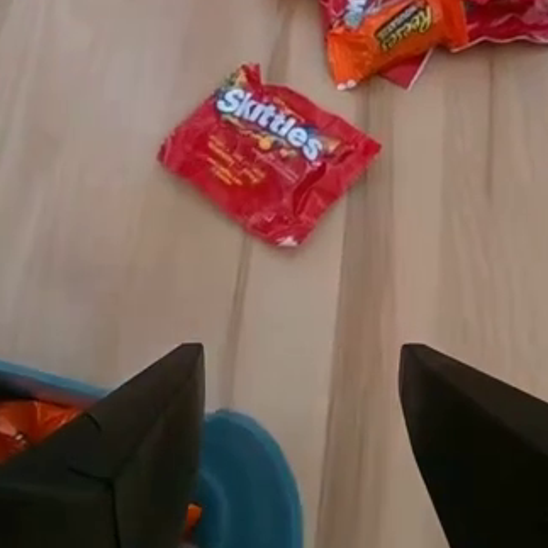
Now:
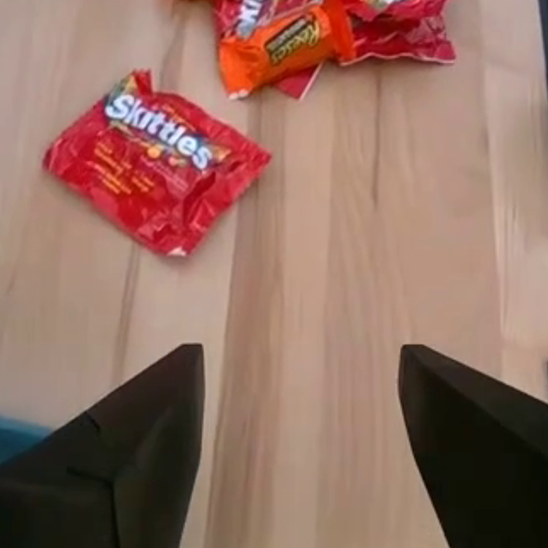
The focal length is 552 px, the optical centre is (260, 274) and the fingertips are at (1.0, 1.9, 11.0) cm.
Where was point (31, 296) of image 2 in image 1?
[148, 283]
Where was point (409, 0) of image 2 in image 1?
out of view
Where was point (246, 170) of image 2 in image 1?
[356, 161]
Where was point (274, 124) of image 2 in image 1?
[382, 114]
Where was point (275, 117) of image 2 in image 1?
[384, 107]
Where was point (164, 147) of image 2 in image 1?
[275, 138]
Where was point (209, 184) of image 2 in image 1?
[319, 175]
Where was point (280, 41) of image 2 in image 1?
[391, 29]
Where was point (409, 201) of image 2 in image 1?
[526, 191]
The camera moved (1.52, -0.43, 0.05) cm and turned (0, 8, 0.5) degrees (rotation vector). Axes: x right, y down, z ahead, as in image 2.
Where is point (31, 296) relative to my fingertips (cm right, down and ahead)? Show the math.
Same point in image 1: (148, 283)
Lens distortion: small
Corrected for the turn = (148, 283) rotated by (0, -8, -0.5) degrees = (65, 285)
Disparity in x = 65 - 31 = 34 px
Pixels from centre = 65 - 260 = -195 px
Depth = (focal length × move right - pixels from centre × move ahead) / disparity = (552 × 1.52 - (-195) × 0.05) / 34 = (839.04 - (-9.75)) / 34 = 848.79 / 34 = 25.0 cm
Right of the camera = (x - centre x) × depth / focal length = (31 - 260) × 25.0 / 552 = -10.4 cm
Down from the camera = (y - centre y) × depth / focal length = (296 - 274) × 25.0 / 552 = 1.0 cm
From the fingertips = (right, down, depth) - fingertips = (-10.4, 1.0, 25.0) - (1.0, 1.9, 11.0) = (-11.4, -0.9, 14.0) cm
If I closed now, would that point be between the fingertips? no
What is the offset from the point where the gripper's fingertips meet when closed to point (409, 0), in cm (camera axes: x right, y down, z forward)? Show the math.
Same point in image 1: out of view, so can't triangulate
Depth ≈ 30.4 cm
Right of the camera = (x - centre x) × depth / focal length = (409 - 260) × 30.4 / 552 = 8.2 cm
Down from the camera = (y - centre y) × depth / focal length = (0 - 274) × 30.4 / 552 = -15.1 cm
From the fingertips = (right, down, depth) - fingertips = (8.2, -15.1, 30.4) - (1.0, 1.9, 11.0) = (7.2, -17.0, 19.4) cm
If I closed now, would that point be between the fingertips? no
